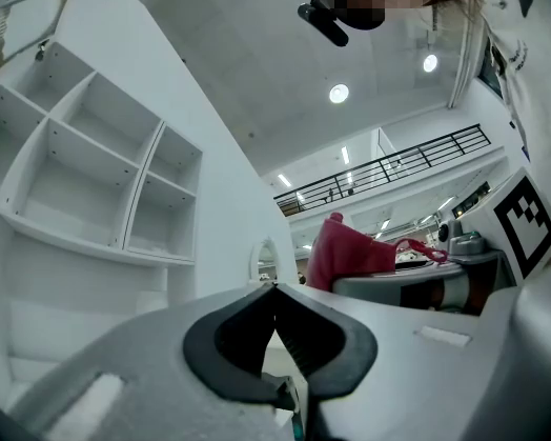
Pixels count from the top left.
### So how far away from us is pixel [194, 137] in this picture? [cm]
102.1 centimeters

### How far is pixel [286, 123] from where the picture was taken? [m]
4.269 meters

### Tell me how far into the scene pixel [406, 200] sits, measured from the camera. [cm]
336.9 centimeters

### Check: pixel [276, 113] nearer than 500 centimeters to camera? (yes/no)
yes

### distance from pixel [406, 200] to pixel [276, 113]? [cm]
421.5 centimeters

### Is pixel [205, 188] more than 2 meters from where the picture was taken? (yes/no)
no

